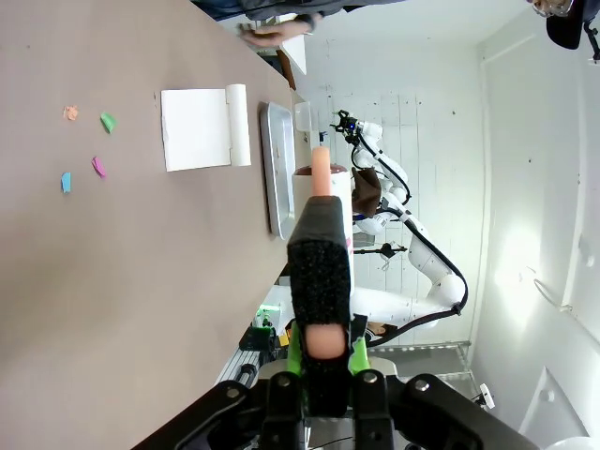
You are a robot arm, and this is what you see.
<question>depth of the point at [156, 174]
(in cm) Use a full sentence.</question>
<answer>The camera sees the point at [156, 174] at a depth of 37.1 centimeters.</answer>
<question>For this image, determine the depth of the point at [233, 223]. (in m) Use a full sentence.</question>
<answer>The distance from the camera to the point at [233, 223] is 0.624 meters.</answer>
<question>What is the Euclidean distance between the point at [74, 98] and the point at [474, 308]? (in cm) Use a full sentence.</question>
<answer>A string stretched from the point at [74, 98] to the point at [474, 308] would measure 458.4 centimeters.</answer>
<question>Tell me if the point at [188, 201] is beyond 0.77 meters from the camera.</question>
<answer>no</answer>
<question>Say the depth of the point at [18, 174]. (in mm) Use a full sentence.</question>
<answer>Measured from the camera, the point at [18, 174] is 182 millimeters away.</answer>
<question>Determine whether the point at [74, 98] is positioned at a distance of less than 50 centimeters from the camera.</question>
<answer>yes</answer>
